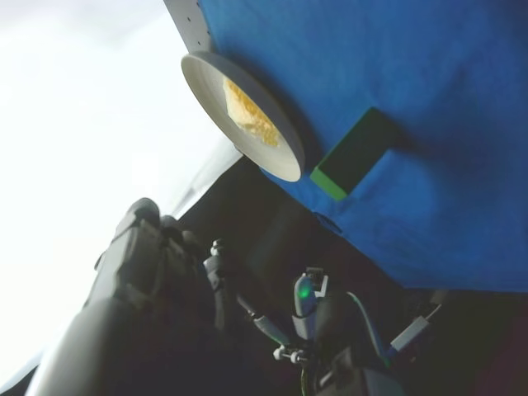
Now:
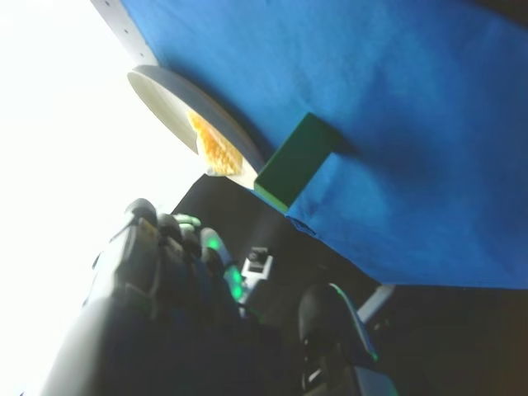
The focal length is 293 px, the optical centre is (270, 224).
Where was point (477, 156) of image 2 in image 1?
out of view
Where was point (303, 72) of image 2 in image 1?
[376, 68]
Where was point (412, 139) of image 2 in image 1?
[476, 138]
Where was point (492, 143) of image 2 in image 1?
out of view
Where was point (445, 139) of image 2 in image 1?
[514, 138]
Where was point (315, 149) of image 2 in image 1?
[375, 143]
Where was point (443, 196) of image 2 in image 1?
[496, 196]
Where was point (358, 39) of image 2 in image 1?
[445, 39]
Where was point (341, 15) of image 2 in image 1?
[433, 15]
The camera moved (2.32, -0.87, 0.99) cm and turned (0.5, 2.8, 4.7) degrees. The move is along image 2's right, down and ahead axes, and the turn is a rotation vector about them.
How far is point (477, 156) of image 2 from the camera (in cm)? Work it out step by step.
Match in image 1: out of view, so can't triangulate
Estimated depth ≈ 10.2 cm
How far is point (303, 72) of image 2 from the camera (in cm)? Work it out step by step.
Match in image 1: (376, 68)
Lens distortion: too large to triangulate
Estimated depth ≈ 12.8 cm
